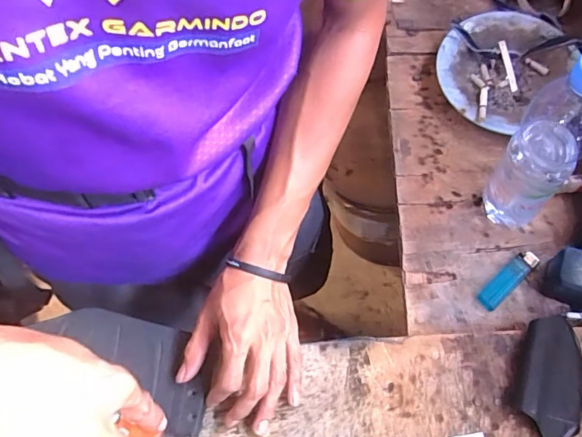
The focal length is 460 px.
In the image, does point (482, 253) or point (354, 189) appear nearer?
point (482, 253)

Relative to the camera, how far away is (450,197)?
529mm

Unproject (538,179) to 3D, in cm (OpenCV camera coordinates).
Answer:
(24.6, -3.9, 42.2)

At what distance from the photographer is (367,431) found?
42.8 centimetres

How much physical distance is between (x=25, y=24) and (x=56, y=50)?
0.72 inches

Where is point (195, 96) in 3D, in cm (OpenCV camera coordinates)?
(-6.0, -8.1, 32.8)

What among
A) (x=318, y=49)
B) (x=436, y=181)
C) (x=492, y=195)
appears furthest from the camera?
(x=436, y=181)

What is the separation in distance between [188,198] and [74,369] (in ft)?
0.573

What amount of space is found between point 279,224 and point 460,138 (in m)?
0.268

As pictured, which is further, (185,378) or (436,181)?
(436,181)

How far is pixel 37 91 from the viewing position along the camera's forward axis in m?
0.265

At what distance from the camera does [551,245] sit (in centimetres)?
49.0

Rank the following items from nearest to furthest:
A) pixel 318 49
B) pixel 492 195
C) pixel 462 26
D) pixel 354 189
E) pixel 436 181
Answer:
pixel 318 49 < pixel 492 195 < pixel 436 181 < pixel 462 26 < pixel 354 189

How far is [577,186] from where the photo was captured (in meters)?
0.502

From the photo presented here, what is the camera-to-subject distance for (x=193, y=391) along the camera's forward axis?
464mm

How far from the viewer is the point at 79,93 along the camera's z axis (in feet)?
0.908

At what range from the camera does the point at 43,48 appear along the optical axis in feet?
0.827

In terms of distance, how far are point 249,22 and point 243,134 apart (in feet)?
0.384

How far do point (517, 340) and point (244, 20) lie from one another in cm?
37.9

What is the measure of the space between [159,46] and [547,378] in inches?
16.38

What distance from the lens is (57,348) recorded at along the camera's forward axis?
0.299 m

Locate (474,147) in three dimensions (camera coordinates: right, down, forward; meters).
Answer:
(0.233, -0.090, 0.555)

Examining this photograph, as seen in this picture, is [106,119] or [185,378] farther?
[185,378]
